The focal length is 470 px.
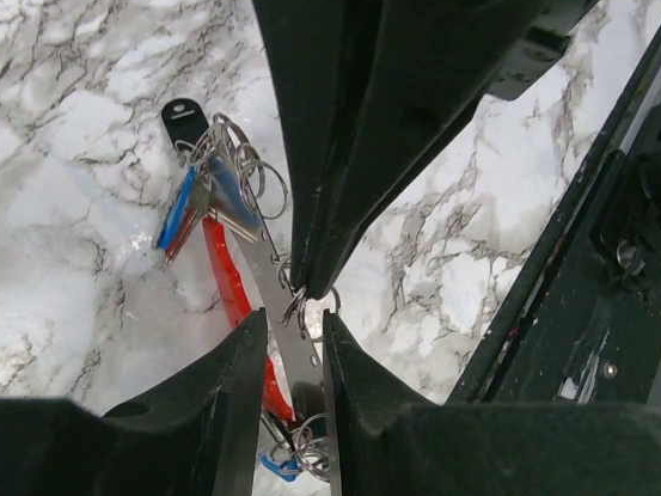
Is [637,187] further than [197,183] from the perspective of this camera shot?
Yes

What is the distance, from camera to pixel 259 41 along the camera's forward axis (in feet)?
0.965

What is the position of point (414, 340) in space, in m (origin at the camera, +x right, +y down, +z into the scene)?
(0.052, 0.057, 0.291)

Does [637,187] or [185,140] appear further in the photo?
[637,187]

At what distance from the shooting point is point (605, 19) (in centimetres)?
47.5

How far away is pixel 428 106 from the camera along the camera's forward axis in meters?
0.087

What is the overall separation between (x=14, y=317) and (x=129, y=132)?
0.354ft

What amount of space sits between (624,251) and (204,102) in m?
0.346

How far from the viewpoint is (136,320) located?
0.737 ft

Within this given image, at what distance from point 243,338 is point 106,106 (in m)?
0.186

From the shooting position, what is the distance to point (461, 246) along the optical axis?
326 mm

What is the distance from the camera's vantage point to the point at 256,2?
0.082 m

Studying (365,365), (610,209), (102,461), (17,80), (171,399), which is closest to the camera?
(102,461)

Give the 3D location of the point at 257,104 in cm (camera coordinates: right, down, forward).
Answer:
(-4.4, -8.6, 28.3)

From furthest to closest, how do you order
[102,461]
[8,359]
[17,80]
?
1. [17,80]
2. [8,359]
3. [102,461]

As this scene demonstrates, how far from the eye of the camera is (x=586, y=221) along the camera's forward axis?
39.2 cm

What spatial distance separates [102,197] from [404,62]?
0.651 ft

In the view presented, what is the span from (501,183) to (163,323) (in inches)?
10.31

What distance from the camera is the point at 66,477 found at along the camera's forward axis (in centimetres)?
3.6

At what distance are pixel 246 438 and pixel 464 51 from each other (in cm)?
8.8

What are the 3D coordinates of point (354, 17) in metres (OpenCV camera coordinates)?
(0.004, -0.039, 0.080)

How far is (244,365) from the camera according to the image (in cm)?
10.0

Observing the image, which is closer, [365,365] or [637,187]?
[365,365]
